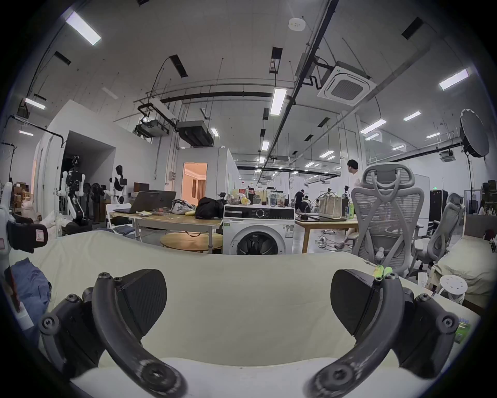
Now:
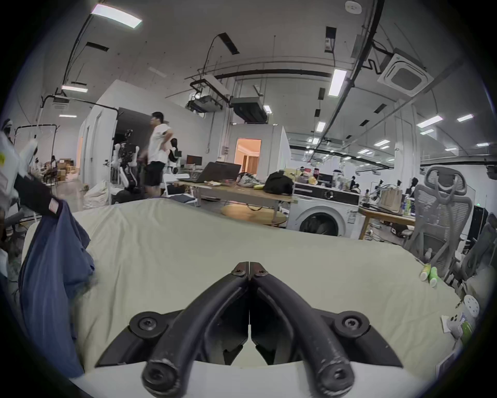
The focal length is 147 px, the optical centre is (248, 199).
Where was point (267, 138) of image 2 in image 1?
[213, 161]
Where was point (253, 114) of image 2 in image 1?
[198, 138]
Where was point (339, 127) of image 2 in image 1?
[284, 145]
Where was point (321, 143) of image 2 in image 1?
[268, 162]
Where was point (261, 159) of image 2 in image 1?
[208, 182]
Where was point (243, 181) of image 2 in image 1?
[176, 208]
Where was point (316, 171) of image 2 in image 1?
[250, 191]
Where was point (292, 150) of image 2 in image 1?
[240, 170]
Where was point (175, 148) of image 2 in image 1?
[120, 176]
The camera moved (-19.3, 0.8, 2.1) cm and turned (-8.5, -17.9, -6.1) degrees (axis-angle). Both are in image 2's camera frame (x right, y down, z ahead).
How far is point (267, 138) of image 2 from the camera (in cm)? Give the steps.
In image 1: (213, 161)
Lens distortion: small
Without the rotation = (213, 161) rotated by (8.5, 17.9, 6.1) degrees = (265, 136)
Shift in x = 265 - 267 = -2 px, too small to triangulate
Depth by eye ≈ 588.7 cm
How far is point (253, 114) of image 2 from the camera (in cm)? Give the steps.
In image 1: (198, 138)
Lens distortion: too large to triangulate
Depth by eye ≈ 506.1 cm
